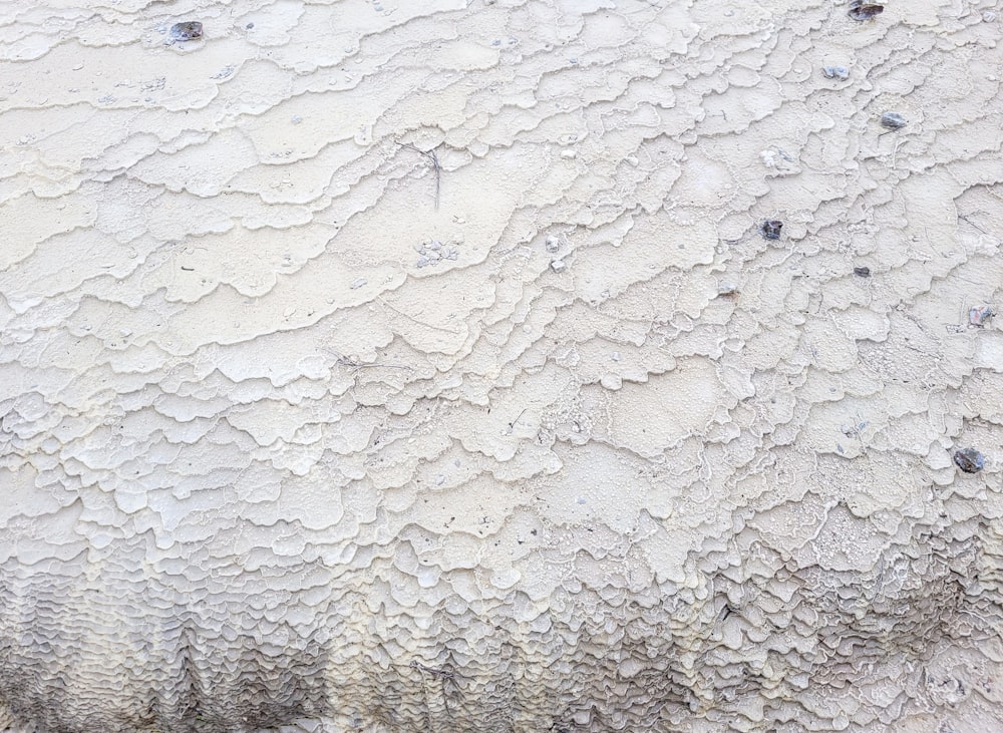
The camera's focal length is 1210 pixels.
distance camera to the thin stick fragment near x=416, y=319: 1.19 m
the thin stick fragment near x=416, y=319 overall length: 0.09 m
